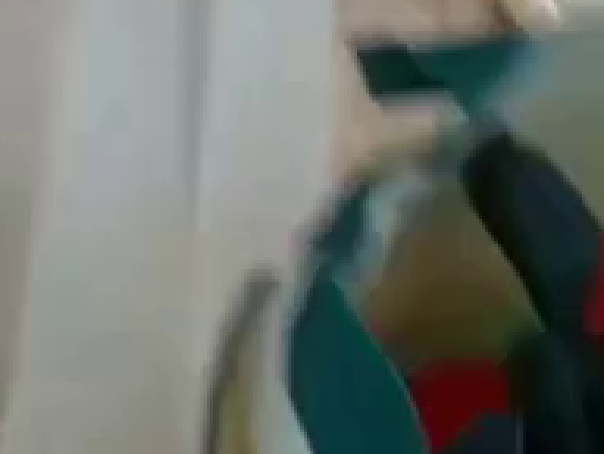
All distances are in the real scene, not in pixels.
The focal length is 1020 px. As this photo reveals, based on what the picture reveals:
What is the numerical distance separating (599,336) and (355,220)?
62mm

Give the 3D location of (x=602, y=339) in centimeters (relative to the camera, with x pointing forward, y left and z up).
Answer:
(21.8, -6.6, -2.5)

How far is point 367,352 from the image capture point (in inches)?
6.98

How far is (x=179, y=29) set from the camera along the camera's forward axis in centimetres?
38.0

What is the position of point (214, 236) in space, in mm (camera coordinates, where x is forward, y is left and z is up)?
(343, 26, -3)

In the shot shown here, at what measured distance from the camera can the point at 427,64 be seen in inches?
8.15

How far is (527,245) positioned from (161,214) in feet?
0.517

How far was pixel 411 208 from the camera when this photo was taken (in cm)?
21.2

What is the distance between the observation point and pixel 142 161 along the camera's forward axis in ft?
1.159

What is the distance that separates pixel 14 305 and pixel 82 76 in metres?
0.085

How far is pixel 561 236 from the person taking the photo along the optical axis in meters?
0.219

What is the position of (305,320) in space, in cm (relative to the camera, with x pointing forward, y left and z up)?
(18.6, -0.1, -1.7)

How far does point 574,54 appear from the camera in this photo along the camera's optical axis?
0.211m

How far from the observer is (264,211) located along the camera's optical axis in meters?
0.349

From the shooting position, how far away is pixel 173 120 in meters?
0.362
